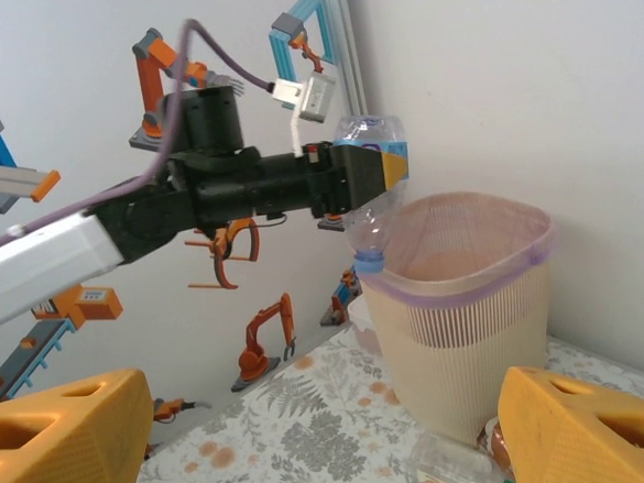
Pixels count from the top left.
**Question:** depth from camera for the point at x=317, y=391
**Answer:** About 80.9cm

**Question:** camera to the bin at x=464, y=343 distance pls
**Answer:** About 53.6cm

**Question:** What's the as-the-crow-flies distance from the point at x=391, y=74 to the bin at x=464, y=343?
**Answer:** About 60.9cm

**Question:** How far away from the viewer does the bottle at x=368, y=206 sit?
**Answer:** About 41.1cm

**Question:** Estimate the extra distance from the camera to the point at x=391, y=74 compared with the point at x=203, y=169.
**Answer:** About 53.2cm

